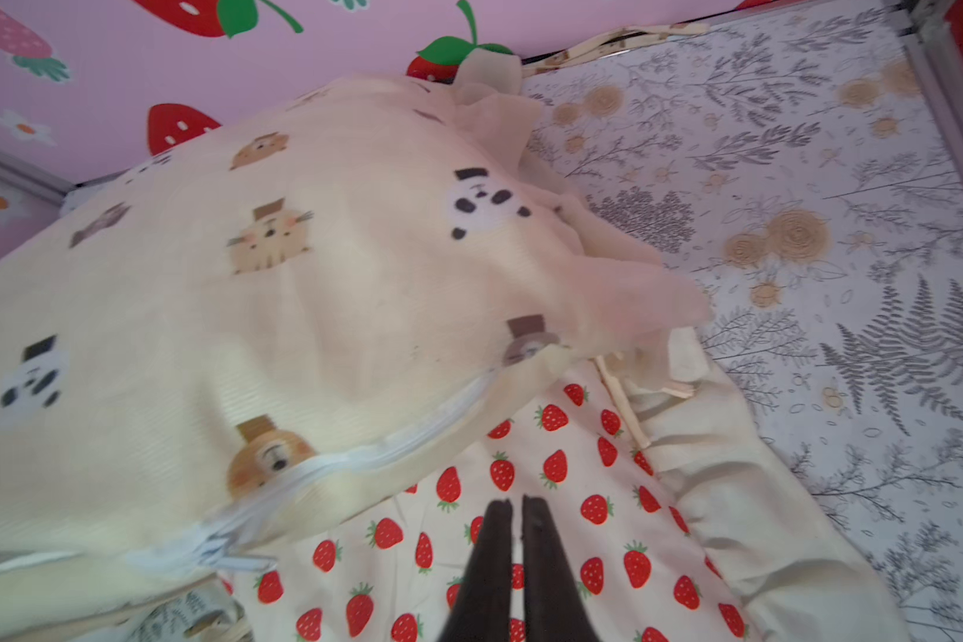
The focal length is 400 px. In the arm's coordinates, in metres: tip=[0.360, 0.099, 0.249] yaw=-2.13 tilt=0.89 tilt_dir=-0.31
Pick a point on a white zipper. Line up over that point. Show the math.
White zipper: at (348, 460)
Spot straight below the gripper: (593, 501)
Gap right in the image ≈ -0.059 m
Gap up in the image ≈ 0.015 m
Image right, in the arm's axes = (cos(yaw), sin(yaw)) = (cos(-2.13), sin(-2.13)) = (-0.531, -0.848)
Image up, in the arm's axes = (-sin(yaw), cos(yaw)) = (0.848, -0.531)
Move = gap right · image right + gap up · image up = -0.059 · (-0.531, -0.848) + 0.015 · (0.848, -0.531) = (0.044, 0.042) m
New position = tip + move = (0.360, 0.099) + (0.044, 0.042) = (0.404, 0.141) m
Distance to move = √(0.044² + 0.042²) = 0.061 m
Lined up before the move (within 0.02 m)? 0.061 ≥ 0.02, so no
